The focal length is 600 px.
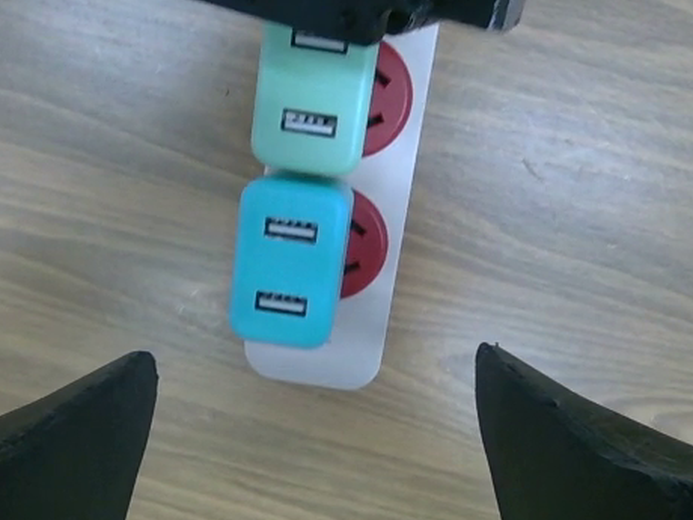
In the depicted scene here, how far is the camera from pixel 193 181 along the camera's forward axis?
0.214 meters

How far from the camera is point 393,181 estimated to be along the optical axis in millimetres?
182

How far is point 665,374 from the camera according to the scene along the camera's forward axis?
0.225 m

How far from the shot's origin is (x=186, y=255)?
0.718 feet

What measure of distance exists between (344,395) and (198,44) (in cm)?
13.7

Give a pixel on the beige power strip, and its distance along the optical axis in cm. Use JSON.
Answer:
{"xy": [399, 208], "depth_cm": 18.5}

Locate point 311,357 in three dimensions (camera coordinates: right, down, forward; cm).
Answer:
(-1.2, 3.2, 19.6)

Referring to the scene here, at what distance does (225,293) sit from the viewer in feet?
0.725

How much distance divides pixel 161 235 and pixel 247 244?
0.292ft

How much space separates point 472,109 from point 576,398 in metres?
0.128

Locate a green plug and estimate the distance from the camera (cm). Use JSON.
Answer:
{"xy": [309, 110], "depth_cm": 13.2}

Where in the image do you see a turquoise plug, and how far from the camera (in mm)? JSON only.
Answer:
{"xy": [291, 276], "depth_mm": 141}

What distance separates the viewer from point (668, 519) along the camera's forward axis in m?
0.062

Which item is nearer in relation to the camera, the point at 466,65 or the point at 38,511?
the point at 38,511

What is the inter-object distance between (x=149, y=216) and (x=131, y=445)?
0.105m

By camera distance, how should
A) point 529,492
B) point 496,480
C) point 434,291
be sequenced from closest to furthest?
1. point 529,492
2. point 496,480
3. point 434,291

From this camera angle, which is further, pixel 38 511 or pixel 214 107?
pixel 214 107

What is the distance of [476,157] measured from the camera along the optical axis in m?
0.212

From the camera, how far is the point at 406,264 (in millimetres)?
218

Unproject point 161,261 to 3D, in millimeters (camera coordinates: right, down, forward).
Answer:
(-68, 1, 219)
